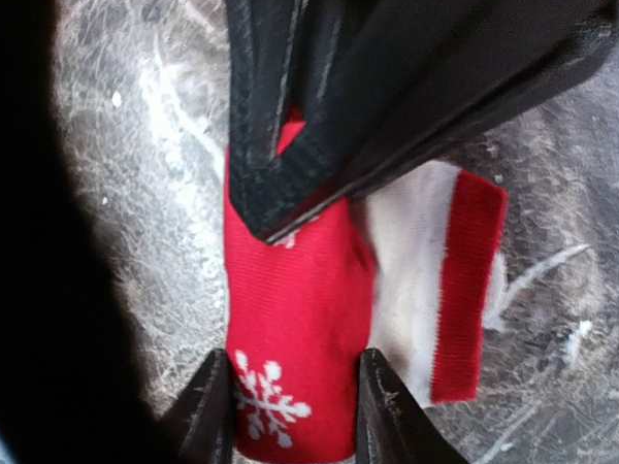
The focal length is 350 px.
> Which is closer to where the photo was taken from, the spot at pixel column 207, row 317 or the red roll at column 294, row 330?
The red roll at column 294, row 330.
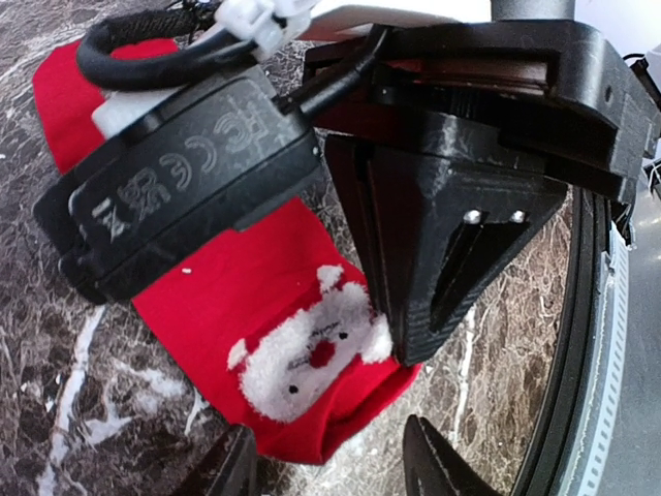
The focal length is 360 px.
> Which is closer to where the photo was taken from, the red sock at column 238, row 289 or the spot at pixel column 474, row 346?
The red sock at column 238, row 289.
